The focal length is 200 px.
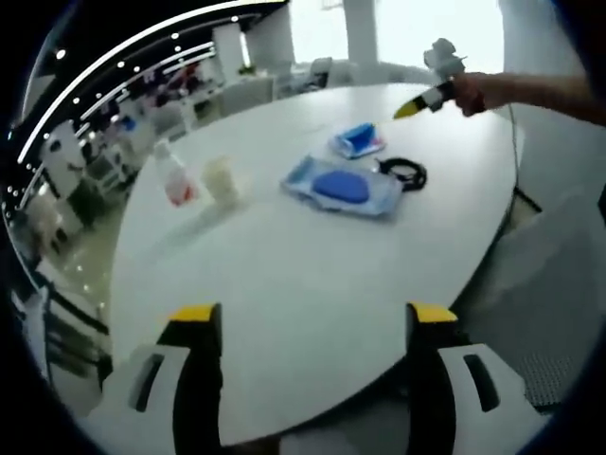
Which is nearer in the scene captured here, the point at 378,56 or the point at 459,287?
the point at 459,287

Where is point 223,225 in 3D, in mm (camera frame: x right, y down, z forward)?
(-156, 5, 339)

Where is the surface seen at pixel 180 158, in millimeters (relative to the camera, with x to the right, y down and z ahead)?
(-483, -236, 606)

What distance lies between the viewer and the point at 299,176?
1.277 ft

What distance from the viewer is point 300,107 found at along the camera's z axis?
816mm

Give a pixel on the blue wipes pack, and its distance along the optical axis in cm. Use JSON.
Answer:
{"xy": [341, 187], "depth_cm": 35.4}

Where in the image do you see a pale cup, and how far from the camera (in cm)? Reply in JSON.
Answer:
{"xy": [221, 181], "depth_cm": 32.2}

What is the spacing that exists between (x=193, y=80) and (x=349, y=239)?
18.701 ft

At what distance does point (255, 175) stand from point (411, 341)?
432 mm

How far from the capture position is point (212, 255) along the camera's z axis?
294 mm

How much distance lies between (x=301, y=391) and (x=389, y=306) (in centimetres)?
14.3

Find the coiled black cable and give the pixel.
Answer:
[405, 172]

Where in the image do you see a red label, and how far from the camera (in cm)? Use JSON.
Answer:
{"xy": [175, 178], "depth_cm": 26.7}

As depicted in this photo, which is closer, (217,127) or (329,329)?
(329,329)

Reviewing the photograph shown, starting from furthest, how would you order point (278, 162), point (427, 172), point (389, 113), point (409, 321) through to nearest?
1. point (389, 113)
2. point (278, 162)
3. point (427, 172)
4. point (409, 321)

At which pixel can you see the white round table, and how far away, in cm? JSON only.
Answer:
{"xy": [312, 275], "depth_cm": 25.8}

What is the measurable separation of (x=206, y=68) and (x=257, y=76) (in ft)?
8.11

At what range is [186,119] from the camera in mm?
1885

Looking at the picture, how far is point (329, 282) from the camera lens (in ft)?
0.81

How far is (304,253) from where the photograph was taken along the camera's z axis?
0.28m

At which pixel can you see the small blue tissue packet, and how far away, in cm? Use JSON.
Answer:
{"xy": [358, 140], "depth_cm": 46.1}

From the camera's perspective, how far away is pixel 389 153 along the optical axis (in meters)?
0.46

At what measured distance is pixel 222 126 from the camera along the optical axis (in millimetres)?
782
